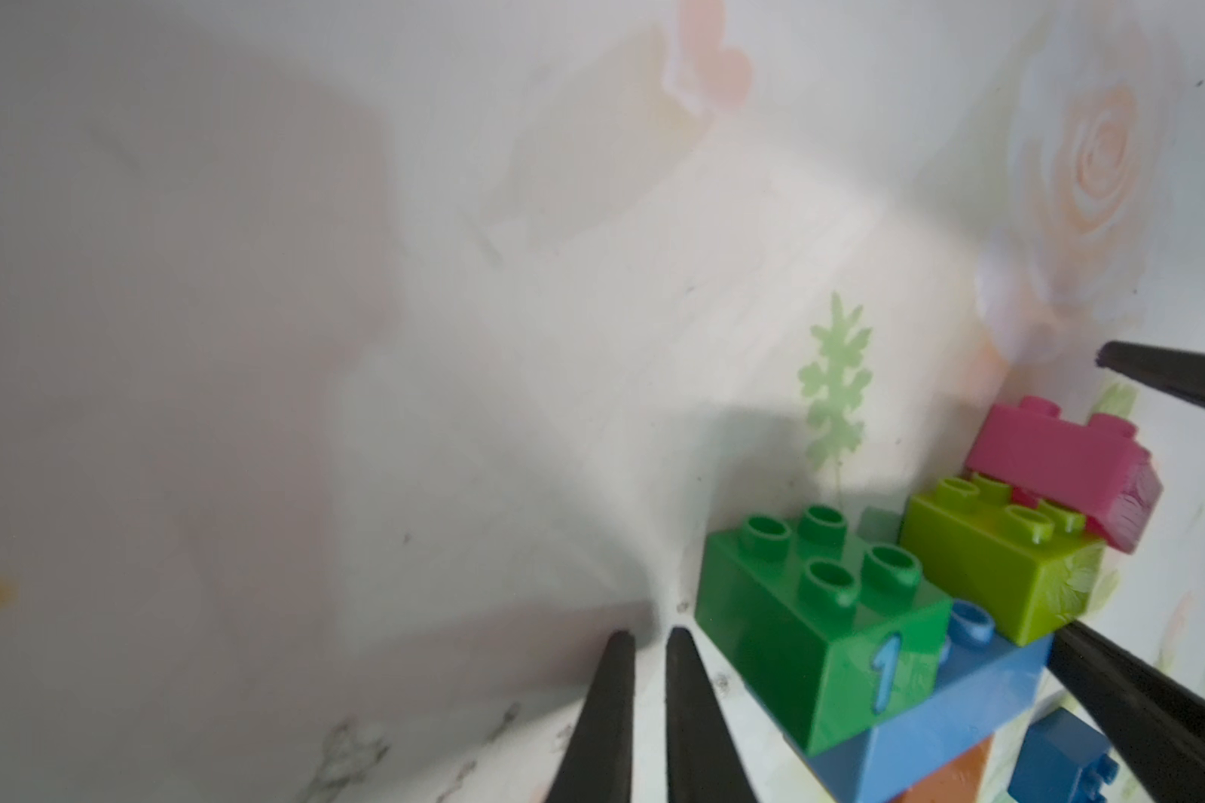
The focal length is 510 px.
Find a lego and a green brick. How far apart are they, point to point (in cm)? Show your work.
Lego: pixel (824, 616), depth ≈ 8.1 cm
Green brick: pixel (1014, 560), depth ≈ 11.1 cm
Difference in the image plane ≈ 5.2 cm
Depth difference = 11.1 - 8.1 = 3.0 cm
Distance = √(difference in the image plane² + depth difference²) = √(5.2² + 3.0²) = 6.0 cm
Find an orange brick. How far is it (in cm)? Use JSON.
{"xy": [939, 798], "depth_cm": 10.9}
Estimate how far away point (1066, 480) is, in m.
0.124
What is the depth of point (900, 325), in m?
0.117
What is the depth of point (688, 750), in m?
0.069
